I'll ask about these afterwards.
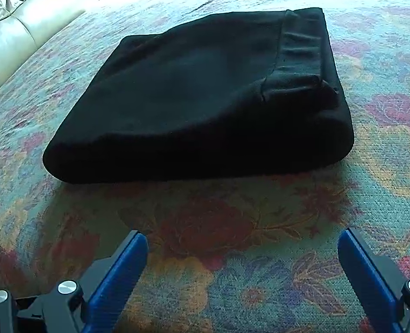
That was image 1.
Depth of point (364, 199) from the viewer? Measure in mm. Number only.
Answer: 156
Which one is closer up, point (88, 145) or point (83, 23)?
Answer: point (88, 145)
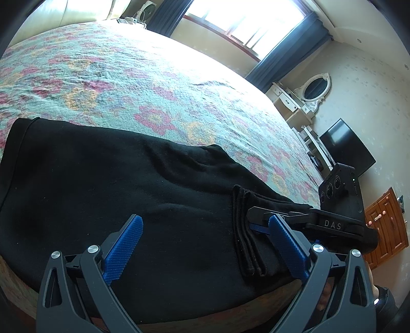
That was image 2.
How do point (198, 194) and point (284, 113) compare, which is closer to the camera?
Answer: point (198, 194)
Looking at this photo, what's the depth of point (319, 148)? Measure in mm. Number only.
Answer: 1647
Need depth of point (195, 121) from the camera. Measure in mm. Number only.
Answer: 329
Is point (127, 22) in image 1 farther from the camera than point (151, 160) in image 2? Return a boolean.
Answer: True
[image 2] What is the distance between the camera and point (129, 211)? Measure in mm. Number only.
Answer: 130
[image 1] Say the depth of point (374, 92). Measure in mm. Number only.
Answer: 217
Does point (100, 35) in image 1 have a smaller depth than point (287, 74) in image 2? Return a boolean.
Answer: True
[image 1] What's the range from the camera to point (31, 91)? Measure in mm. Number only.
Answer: 598
